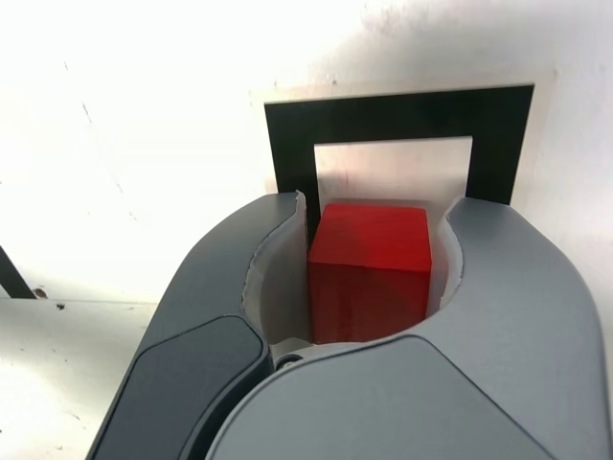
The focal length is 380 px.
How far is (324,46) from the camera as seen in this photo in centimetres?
13.3

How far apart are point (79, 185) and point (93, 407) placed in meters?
0.215

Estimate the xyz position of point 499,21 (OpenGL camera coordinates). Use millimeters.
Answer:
(64, 68, -121)

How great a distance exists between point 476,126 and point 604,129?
44 millimetres

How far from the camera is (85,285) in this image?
222 millimetres

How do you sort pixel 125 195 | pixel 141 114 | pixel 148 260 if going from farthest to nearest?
pixel 148 260 > pixel 125 195 > pixel 141 114

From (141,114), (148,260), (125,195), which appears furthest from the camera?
(148,260)

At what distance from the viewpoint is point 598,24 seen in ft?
0.386

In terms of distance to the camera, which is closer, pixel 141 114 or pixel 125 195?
pixel 141 114

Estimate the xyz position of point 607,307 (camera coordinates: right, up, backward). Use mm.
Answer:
(143, -36, -174)

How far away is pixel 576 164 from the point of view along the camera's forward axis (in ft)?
0.464

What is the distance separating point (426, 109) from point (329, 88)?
0.123 ft

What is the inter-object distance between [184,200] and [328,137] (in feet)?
0.248

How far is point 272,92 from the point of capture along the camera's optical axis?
144mm

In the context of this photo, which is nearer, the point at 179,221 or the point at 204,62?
the point at 204,62

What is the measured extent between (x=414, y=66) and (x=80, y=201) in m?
0.167

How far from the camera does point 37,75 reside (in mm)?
154

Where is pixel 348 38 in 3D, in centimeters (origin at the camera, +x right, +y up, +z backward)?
(1.6, 6.7, -13.0)

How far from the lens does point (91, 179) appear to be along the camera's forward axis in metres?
0.179

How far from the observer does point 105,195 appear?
0.599 ft

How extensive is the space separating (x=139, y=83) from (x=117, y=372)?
0.212m

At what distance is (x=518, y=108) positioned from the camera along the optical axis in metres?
0.134

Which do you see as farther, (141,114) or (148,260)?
(148,260)
